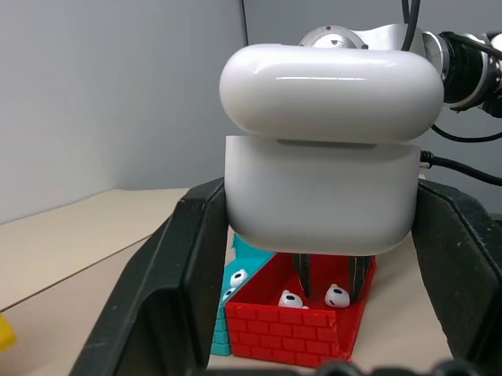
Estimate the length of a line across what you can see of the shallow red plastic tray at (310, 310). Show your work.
Physical size ≈ 8.9 cm
Opposite edges: (226, 305), (361, 313)
Apparent size = √((361 - 226)² + (313 - 305)²) = 135 px
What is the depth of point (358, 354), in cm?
19.8
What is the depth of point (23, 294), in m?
0.349
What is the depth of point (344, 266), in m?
0.308
